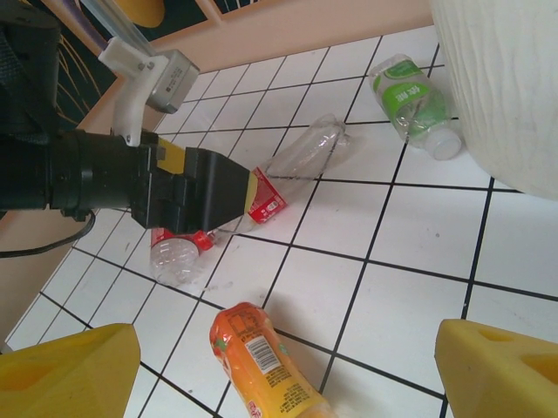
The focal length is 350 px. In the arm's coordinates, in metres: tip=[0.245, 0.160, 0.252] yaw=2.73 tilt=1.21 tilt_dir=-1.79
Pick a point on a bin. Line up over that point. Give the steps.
Bin: at (506, 87)
Spot straight below the gripper: below the picture
Gap right in the picture ≈ 0.121 m
Gap up in the picture ≈ 0.183 m
Picture right, in the arm's axes = (cos(yaw), sin(yaw)) = (cos(2.73), sin(2.73)) = (-0.916, 0.400)
Picture up, in the arm's axes = (-sin(yaw), cos(yaw)) = (-0.400, -0.916)
Move = gap right × picture right + gap up × picture up = 0.121 × (-0.916, 0.400) + 0.183 × (-0.400, -0.916) = (-0.184, -0.119) m
Target = tip + move = (0.245, 0.160) + (-0.184, -0.119) = (0.061, 0.041) m
Length of the move = √((-0.184)² + (-0.119)²) = 0.219 m
Lined up already (within 0.02 m)? 0.219 ≥ 0.02, so no
